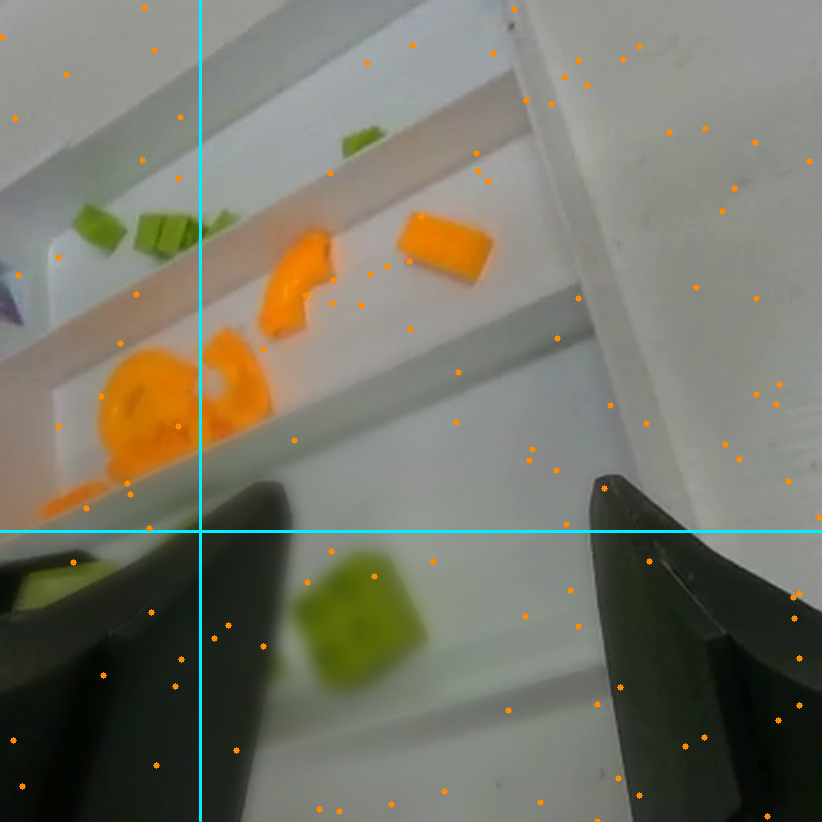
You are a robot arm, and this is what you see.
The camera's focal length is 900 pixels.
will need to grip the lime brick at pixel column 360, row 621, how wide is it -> 0.036 m
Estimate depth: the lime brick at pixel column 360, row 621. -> 0.276 m
